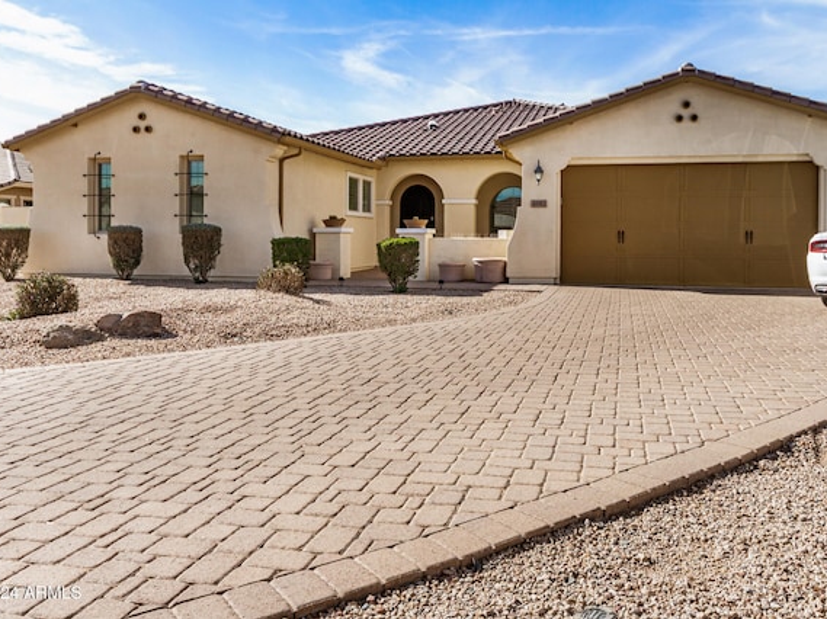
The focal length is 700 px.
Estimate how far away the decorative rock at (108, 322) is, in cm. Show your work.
Edges: (95, 323), (119, 323)
True span ≈ 30.9 cm
Span in pixels = 119 − 95 = 24 px
Depth = focal length × true span / span in pixels = 700 × 30.9 / 24 = 901.2 cm
